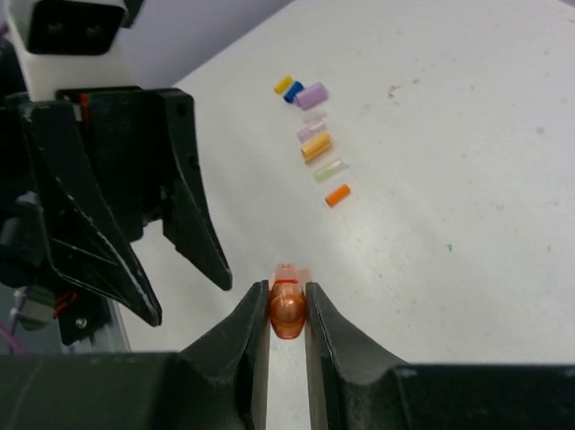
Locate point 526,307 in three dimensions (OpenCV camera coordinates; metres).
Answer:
(0.220, 0.085, 0.350)

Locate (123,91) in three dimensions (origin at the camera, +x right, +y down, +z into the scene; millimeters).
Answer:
(-94, -71, 224)

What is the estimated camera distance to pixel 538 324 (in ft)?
1.118

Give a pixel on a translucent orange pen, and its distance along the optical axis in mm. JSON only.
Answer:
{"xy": [287, 310], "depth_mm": 124}

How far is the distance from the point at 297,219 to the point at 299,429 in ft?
0.754

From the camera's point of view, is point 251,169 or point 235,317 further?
point 251,169

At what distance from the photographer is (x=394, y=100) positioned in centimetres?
51.2

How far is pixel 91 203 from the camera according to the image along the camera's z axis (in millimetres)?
195

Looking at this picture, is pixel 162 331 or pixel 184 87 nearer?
pixel 162 331

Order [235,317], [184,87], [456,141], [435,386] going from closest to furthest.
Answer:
[435,386] < [235,317] < [456,141] < [184,87]

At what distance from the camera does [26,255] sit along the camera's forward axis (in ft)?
1.425

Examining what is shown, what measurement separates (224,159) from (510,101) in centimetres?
37.3

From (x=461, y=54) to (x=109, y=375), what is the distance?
581 mm

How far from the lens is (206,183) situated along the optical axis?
0.554 meters

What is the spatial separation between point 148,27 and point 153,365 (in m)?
0.733

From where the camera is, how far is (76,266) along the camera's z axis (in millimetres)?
219

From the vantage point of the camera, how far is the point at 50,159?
0.610 feet

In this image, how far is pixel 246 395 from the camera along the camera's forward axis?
2.45 inches
